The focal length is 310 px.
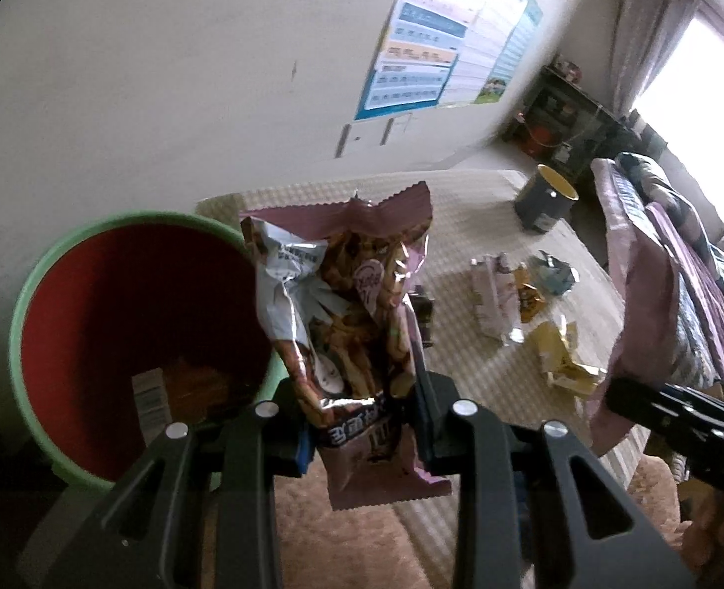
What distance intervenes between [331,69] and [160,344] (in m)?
0.495

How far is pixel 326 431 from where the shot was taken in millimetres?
78

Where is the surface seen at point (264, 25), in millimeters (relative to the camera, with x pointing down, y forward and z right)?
(-341, 262, -129)

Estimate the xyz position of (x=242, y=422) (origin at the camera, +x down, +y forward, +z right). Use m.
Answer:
(0.035, 0.073, -0.032)

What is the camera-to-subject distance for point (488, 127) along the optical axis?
1466 mm

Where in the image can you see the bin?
(37,281)

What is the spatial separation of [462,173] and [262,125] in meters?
0.334

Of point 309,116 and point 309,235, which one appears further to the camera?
point 309,116

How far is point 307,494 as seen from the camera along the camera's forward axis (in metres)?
0.143

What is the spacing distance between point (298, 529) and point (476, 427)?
121 millimetres

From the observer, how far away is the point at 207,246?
0.825 ft

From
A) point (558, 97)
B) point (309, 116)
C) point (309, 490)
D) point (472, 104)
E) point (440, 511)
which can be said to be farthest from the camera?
point (558, 97)

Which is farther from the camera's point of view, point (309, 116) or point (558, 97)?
point (558, 97)

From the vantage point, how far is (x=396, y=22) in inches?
15.96

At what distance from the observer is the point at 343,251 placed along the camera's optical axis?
10.3 cm

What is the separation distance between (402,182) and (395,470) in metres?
0.363

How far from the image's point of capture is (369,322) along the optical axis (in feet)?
0.315

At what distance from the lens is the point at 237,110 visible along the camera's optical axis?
1.149ft
